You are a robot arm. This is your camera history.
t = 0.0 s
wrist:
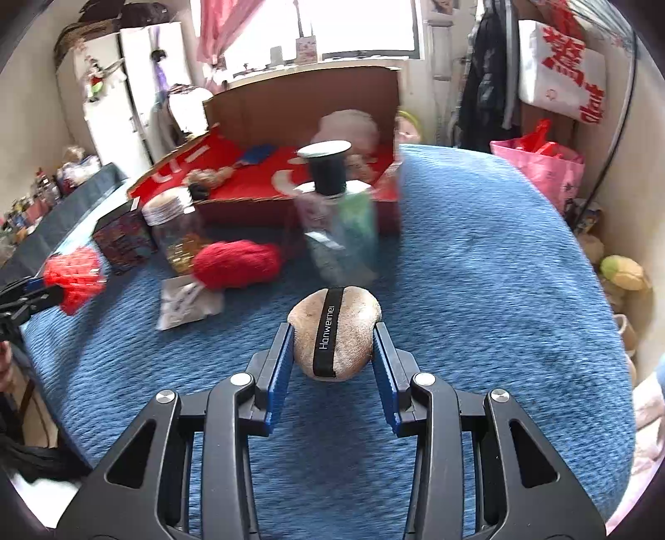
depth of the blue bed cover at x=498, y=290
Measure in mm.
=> From the viewpoint of this photo, the blue bed cover at x=498, y=290 is 165mm away.
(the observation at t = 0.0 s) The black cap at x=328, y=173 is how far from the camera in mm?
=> The black cap at x=328, y=173 appears at a camera distance of 134mm.
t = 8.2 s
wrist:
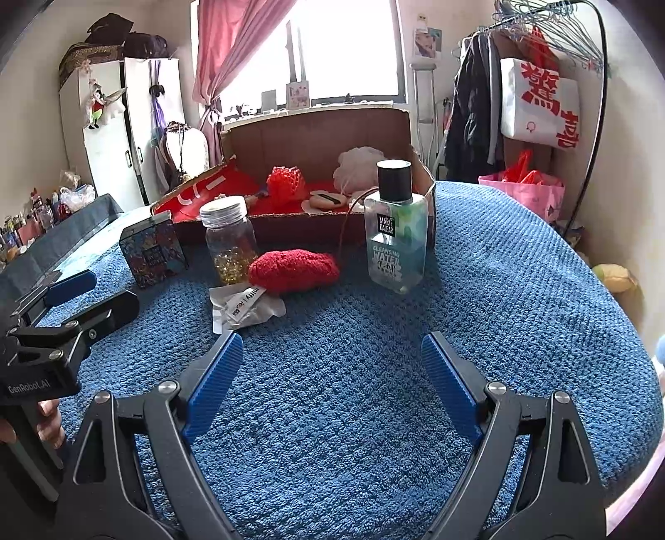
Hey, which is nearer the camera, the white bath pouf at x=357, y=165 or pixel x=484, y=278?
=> Of the white bath pouf at x=357, y=165 and pixel x=484, y=278, nearest the camera position is pixel x=484, y=278.
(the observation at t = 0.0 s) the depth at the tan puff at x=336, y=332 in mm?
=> The range from the camera to the tan puff at x=336, y=332 is 119mm.
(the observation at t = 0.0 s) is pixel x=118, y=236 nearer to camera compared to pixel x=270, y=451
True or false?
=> False
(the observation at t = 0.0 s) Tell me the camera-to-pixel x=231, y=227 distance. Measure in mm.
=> The estimated depth of pixel x=231, y=227 from the camera is 256mm.
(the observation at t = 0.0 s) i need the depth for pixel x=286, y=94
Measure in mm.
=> In camera coordinates, pixel x=286, y=94 has a depth of 365mm.
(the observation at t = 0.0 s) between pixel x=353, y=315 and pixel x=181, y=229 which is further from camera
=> Measured from the camera, the farther of pixel x=353, y=315 and pixel x=181, y=229 is pixel x=181, y=229.
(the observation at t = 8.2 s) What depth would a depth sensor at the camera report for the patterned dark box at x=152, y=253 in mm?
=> The patterned dark box at x=152, y=253 lies at roughly 229mm from the camera.
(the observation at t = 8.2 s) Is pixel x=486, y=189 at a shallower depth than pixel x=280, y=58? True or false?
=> True
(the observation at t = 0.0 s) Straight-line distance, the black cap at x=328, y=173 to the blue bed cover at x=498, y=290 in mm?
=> In the real scene, the black cap at x=328, y=173 and the blue bed cover at x=498, y=290 are separated by 151mm, point to point.
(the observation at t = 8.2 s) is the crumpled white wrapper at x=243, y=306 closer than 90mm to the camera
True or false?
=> False
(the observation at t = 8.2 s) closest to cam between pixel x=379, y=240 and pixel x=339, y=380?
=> Pixel x=379, y=240 and pixel x=339, y=380 differ in depth, and the closer of them is pixel x=339, y=380.
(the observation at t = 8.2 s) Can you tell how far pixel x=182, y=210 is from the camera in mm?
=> Pixel x=182, y=210 is at a depth of 349mm.
